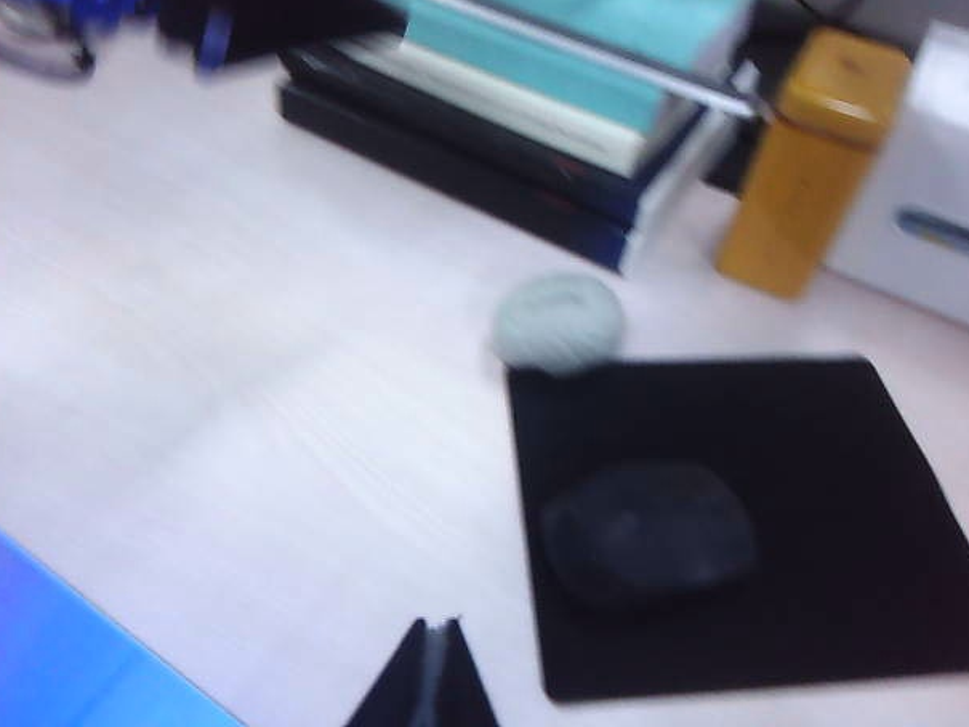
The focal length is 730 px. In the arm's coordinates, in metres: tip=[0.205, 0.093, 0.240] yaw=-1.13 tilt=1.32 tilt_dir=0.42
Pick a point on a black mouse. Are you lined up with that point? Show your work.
Black mouse: at (644, 534)
Going straight down, the gripper lands: below the image
Offset right in the image ≈ 0.082 m
Offset up in the image ≈ 0.124 m
Image right, in the arm's axes = (cos(yaw), sin(yaw)) = (cos(-1.13), sin(-1.13)) = (0.427, -0.904)
Image up, in the arm's axes = (-sin(yaw), cos(yaw)) = (0.904, 0.427)
Move = offset right × image right + offset up × image up = 0.082 × (0.427, -0.904) + 0.124 × (0.904, 0.427) = (0.147, -0.021) m
Target = tip + move = (0.205, 0.093) + (0.147, -0.021) = (0.352, 0.072) m
Length of the move = √(0.147² + (-0.021)²) = 0.148 m
Lined up (within 0.02 m)? 0.148 ≥ 0.02, so no
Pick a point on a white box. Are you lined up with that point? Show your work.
White box: at (921, 237)
Going straight down, the gripper lands: below the image
Offset right in the image ≈ 0.269 m
Offset up in the image ≈ 0.322 m
Image right, in the arm's axes = (cos(yaw), sin(yaw)) = (cos(-1.13), sin(-1.13)) = (0.427, -0.904)
Image up, in the arm's axes = (-sin(yaw), cos(yaw)) = (0.904, 0.427)
Move = offset right × image right + offset up × image up = 0.269 × (0.427, -0.904) + 0.322 × (0.904, 0.427) = (0.406, -0.106) m
Target = tip + move = (0.205, 0.093) + (0.406, -0.106) = (0.611, -0.013) m
Length of the move = √(0.406² + (-0.106)²) = 0.420 m
Lined up (within 0.02 m)? 0.420 ≥ 0.02, so no
